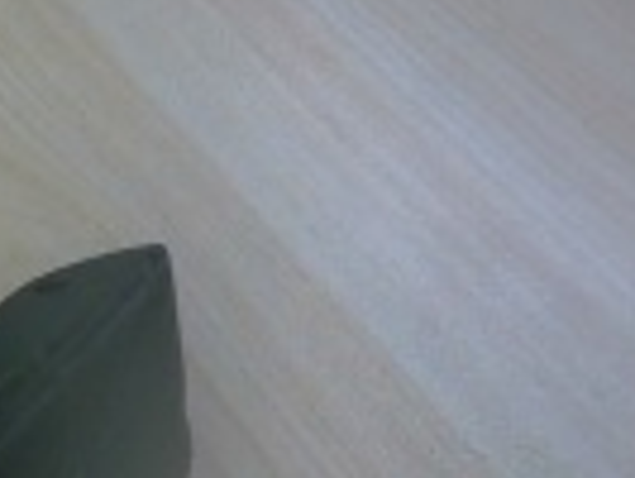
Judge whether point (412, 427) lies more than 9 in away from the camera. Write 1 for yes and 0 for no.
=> 0
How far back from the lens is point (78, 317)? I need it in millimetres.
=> 82 mm
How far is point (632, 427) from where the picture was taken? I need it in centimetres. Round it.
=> 14 cm
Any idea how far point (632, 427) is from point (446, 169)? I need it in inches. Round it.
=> 2 in
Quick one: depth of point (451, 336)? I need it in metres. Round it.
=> 0.15 m
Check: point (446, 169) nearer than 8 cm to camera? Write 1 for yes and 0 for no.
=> 0
